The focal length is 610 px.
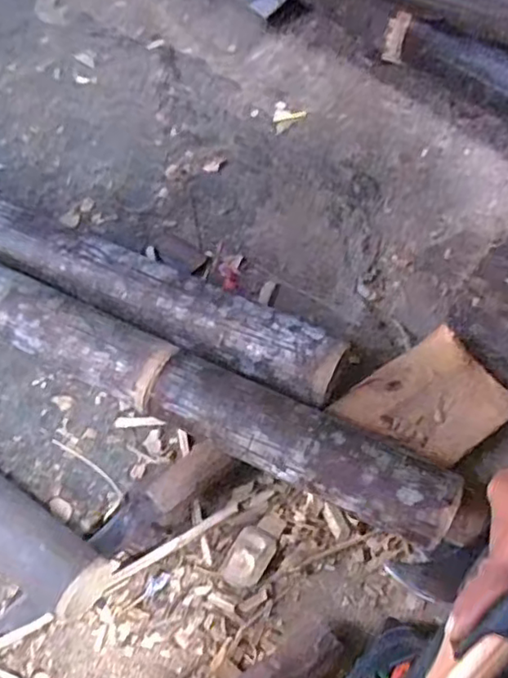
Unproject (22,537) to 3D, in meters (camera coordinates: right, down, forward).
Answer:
(-0.199, 0.170, 0.488)

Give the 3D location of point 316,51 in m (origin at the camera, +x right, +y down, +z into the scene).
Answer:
(0.074, -0.350, 0.878)

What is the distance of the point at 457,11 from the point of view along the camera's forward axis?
69.1cm

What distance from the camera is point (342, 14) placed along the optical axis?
77.6cm

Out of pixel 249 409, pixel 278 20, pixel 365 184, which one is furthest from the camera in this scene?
pixel 278 20

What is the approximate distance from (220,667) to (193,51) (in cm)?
76.5

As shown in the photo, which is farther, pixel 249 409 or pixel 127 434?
pixel 127 434

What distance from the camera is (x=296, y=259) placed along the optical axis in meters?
0.738

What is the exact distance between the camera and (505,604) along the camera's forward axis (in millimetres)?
331

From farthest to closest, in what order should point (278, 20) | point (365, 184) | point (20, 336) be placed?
point (278, 20) → point (365, 184) → point (20, 336)

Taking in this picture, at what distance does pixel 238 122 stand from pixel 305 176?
0.115 m

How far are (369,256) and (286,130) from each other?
199 millimetres

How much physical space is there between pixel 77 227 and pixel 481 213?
1.508 feet

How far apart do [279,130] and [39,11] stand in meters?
0.397

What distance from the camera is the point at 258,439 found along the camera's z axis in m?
0.512

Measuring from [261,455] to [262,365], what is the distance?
0.331 feet

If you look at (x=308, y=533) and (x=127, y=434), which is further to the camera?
(x=127, y=434)

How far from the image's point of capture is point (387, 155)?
2.631ft

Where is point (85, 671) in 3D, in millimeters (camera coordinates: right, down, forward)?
(-156, 307, 505)

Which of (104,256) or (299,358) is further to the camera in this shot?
(104,256)

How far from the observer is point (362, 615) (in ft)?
1.748

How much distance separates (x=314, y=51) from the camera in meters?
0.876

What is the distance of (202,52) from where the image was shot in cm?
88.7
